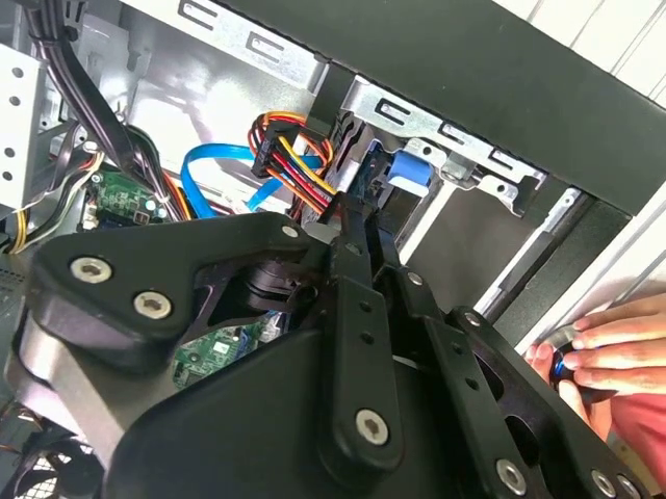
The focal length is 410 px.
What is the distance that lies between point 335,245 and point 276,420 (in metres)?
0.062

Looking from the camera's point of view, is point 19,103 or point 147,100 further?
point 147,100

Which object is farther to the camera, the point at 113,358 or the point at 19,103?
the point at 19,103

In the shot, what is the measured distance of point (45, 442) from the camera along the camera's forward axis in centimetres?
34.4

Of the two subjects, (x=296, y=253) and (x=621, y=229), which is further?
(x=621, y=229)

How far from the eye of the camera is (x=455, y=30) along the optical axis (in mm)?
126

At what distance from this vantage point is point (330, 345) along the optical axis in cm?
7.9

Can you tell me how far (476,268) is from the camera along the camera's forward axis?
0.222m

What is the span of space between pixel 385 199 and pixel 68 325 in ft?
0.432

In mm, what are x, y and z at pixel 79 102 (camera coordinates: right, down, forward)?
(-108, -62, 175)

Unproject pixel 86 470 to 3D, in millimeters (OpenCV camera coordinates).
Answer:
(-200, 183, 334)

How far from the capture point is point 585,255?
0.166 metres

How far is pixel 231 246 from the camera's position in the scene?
92 mm

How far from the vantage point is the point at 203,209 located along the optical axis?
0.167 meters

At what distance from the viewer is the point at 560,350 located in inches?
16.15

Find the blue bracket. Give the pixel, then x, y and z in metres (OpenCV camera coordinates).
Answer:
[409,172], at (0.031, -0.030, 0.163)

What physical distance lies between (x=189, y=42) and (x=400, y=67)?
205 millimetres

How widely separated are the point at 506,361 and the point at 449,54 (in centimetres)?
9.4
